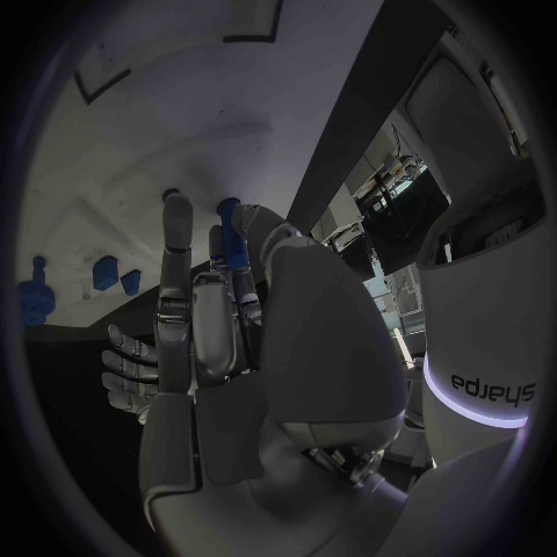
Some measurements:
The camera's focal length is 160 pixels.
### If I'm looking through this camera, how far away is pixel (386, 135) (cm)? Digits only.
57.1

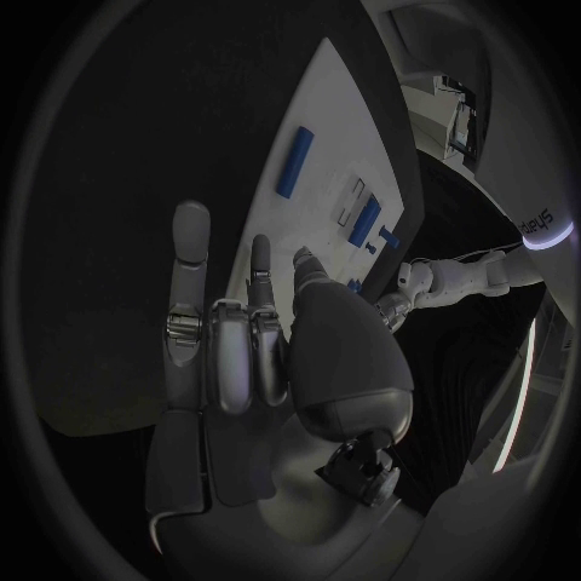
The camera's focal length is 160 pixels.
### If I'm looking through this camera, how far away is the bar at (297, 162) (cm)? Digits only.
11.9

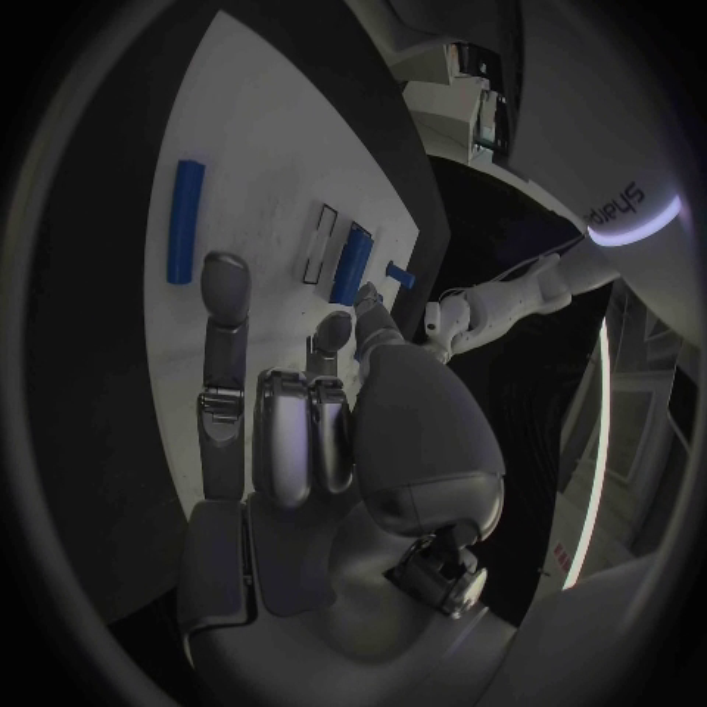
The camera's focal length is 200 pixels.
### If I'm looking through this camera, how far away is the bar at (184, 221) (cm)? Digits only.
6.9

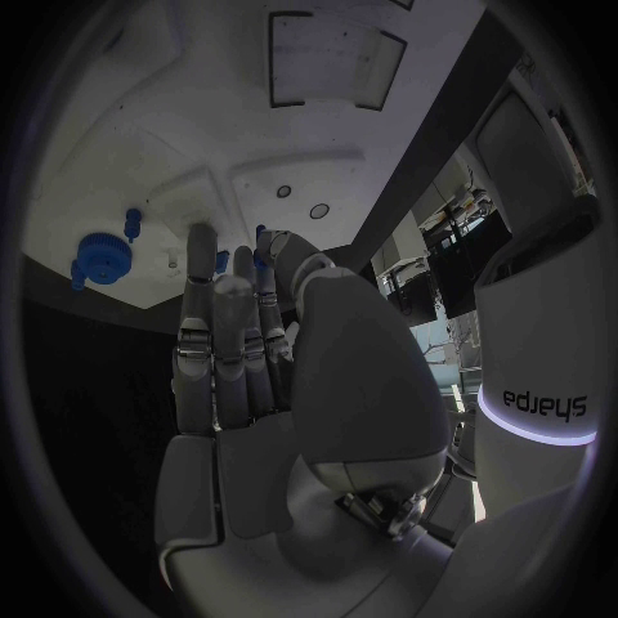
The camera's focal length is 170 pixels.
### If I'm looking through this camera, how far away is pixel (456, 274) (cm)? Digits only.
84.1

